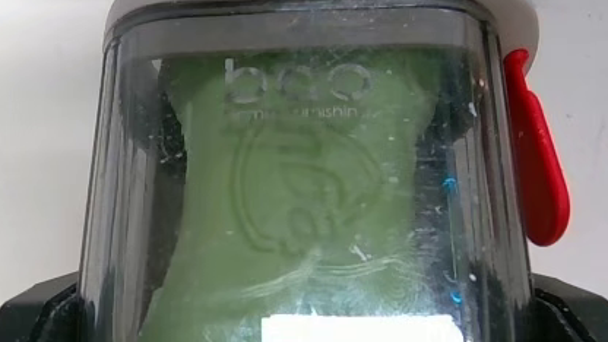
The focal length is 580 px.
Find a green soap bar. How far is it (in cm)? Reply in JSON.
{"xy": [295, 243], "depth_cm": 7.5}
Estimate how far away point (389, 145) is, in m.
0.078
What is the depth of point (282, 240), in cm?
7.5
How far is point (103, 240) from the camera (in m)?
0.081
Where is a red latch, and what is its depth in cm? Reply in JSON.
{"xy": [547, 202], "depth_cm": 8.9}
